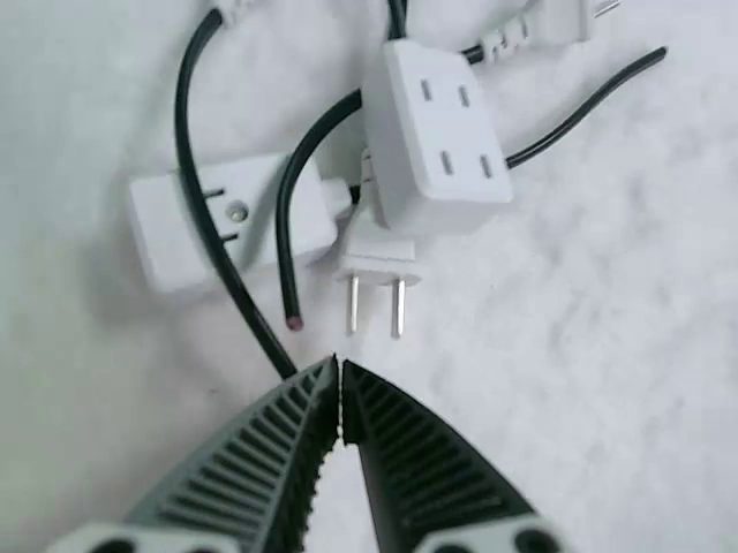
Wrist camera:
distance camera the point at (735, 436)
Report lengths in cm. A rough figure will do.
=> The camera is separated from the point at (735, 436) by 15 cm.
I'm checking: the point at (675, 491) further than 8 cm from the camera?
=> Yes.
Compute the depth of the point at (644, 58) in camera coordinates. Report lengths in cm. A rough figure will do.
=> Judging by eye, the point at (644, 58) is 17 cm from the camera.
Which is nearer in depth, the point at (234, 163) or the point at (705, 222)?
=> The point at (234, 163) and the point at (705, 222) differ in depth, and the closer of them is the point at (234, 163).
